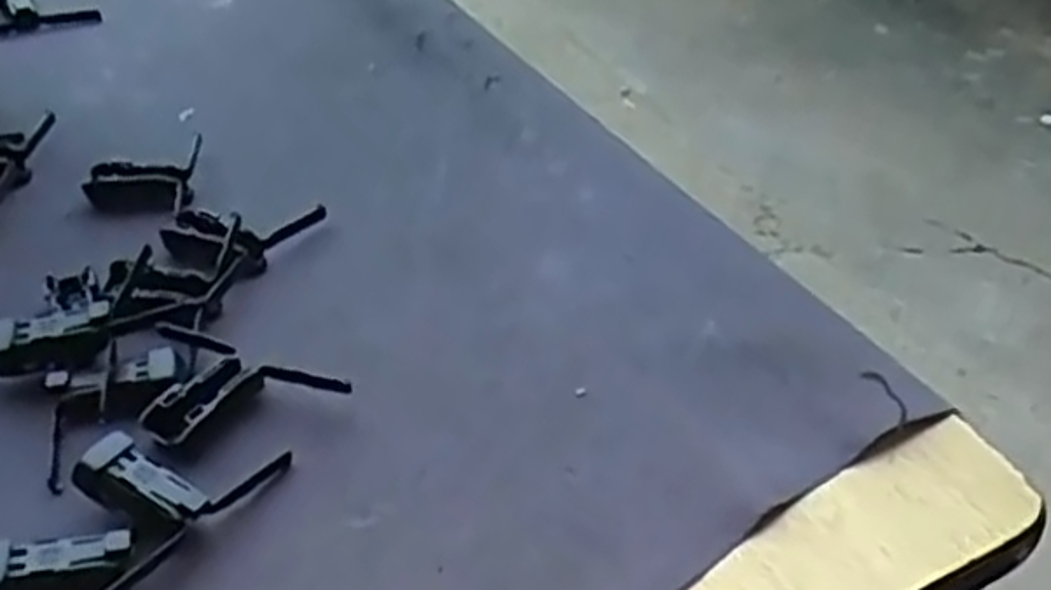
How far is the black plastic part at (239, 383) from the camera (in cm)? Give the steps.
Endpoints: (154, 441), (349, 382)
Real size ≈ 7.7 cm
Size in the image = sqrt((349 - 154)^2 + (441 - 382)^2) = 204 px
Focal length ≈ 1090 px
Distance = focal length * real size / size in the image = 1090 * 7.7 / 204 = 41.1 cm
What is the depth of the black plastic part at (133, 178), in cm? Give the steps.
Endpoints: (81, 188), (199, 154)
Real size ≈ 5.9 cm
Size in the image = sqrt((199 - 81)^2 + (188 - 154)^2) = 123 px
Distance = focal length * real size / size in the image = 1090 * 5.9 / 123 = 52.3 cm
